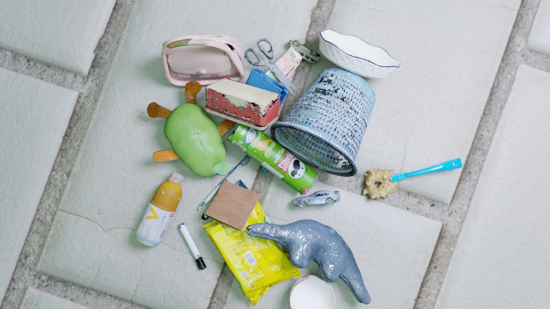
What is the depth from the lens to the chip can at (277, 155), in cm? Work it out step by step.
Opposite edges: (234, 129), (311, 186)
Physical size across the line of sight ≈ 23.6 cm
Size in pixels = √((311 - 234)² + (186 - 129)²) = 96 px
Focal length ≈ 390 px
Distance = focal length · physical size / size in pixels = 390 · 23.6 / 96 = 95.9 cm
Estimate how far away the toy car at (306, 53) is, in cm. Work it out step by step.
Opposite edges: (288, 42), (319, 59)
Physical size across the line of sight ≈ 9.1 cm
Size in pixels = √((319 - 288)² + (59 - 42)²) = 35 px
Distance = focal length · physical size / size in pixels = 390 · 9.1 / 35 = 101.4 cm
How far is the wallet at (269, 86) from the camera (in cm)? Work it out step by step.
Opposite edges: (250, 73), (284, 99)
Physical size across the line of sight ≈ 10.7 cm
Size in pixels = √((284 - 250)² + (99 - 73)²) = 43 px
Distance = focal length · physical size / size in pixels = 390 · 10.7 / 43 = 97.0 cm
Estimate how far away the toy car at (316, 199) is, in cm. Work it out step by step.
Opposite edges: (293, 200), (340, 197)
Physical size across the line of sight ≈ 11.9 cm
Size in pixels = √((340 - 293)² + (200 - 197)²) = 47 px
Distance = focal length · physical size / size in pixels = 390 · 11.9 / 47 = 98.7 cm
